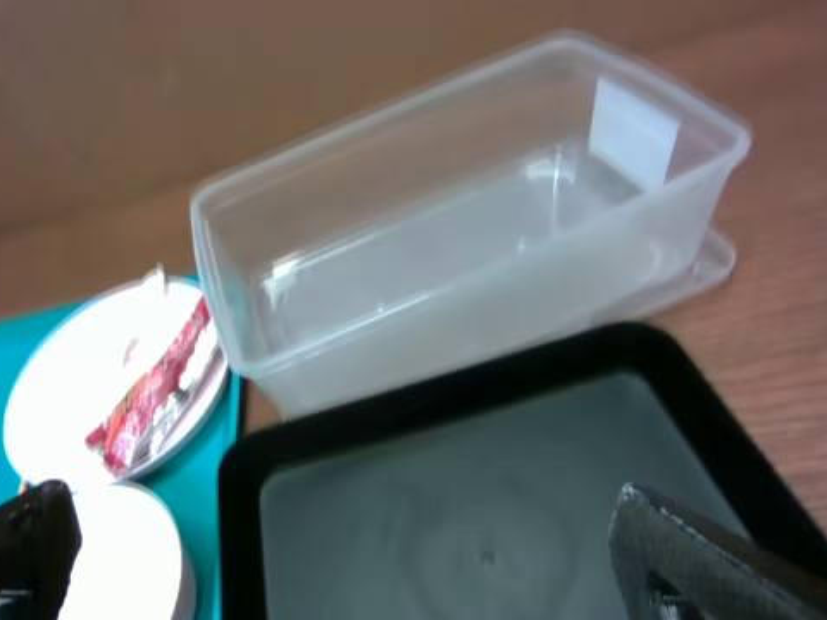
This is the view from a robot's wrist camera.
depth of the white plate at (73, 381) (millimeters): 453
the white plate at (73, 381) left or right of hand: left
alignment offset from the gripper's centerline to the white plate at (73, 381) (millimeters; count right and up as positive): -221, -172
